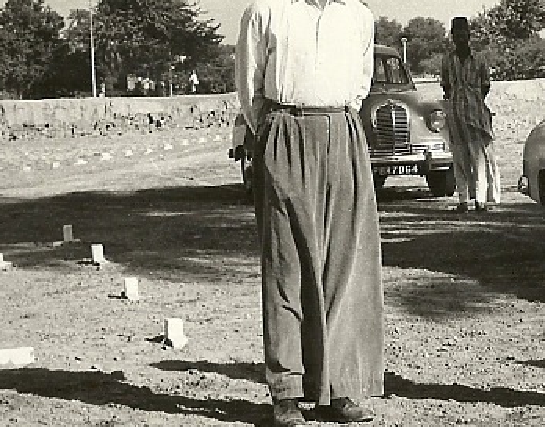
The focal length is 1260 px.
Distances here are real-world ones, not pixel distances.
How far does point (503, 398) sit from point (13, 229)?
7.87 m

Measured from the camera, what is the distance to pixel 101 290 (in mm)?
8473

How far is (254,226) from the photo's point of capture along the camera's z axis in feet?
38.9

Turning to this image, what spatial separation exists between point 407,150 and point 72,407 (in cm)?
945

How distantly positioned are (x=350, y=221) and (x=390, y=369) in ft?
3.91

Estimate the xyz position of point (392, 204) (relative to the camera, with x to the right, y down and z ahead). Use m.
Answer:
(1.30, -0.10, 13.65)

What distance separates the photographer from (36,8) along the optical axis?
19.9 m

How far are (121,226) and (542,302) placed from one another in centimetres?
583

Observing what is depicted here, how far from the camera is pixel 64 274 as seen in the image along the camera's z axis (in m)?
9.24

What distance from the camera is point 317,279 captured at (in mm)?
4879

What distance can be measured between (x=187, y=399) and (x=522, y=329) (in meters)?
2.11

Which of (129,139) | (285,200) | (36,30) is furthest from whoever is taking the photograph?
(129,139)

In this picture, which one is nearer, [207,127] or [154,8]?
[154,8]

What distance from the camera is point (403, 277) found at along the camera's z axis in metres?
8.47

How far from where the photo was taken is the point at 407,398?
17.4ft

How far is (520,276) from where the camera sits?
8.33 m

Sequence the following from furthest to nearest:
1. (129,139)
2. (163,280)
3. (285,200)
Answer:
(129,139) > (163,280) > (285,200)

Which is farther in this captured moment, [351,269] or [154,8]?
[154,8]

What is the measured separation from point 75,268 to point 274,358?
4931mm

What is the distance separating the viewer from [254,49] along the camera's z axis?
15.8ft

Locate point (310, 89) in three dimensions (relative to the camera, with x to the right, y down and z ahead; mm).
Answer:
(148, -476, 4826)

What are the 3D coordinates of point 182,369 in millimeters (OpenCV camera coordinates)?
(-432, 753, 6055)
